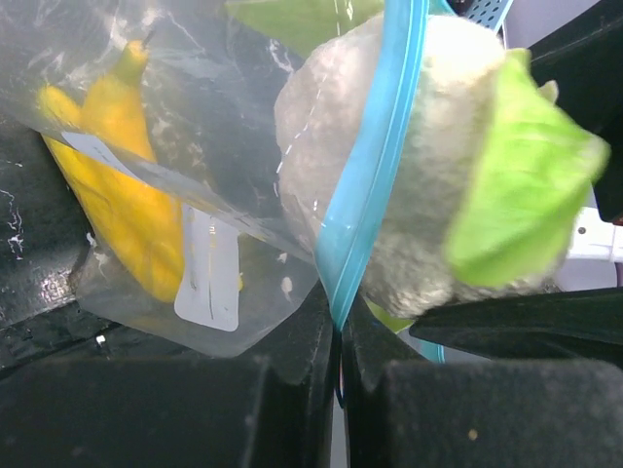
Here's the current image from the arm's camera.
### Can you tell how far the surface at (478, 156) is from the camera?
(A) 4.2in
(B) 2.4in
(A)

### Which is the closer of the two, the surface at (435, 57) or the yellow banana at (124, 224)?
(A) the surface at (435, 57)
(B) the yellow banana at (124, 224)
(A)

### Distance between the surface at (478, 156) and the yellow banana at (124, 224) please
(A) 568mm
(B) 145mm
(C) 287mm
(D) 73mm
(C)

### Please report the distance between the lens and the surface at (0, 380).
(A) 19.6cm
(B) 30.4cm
(B)

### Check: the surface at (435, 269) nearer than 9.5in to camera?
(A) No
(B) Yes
(B)

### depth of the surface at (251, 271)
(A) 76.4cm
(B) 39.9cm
(B)

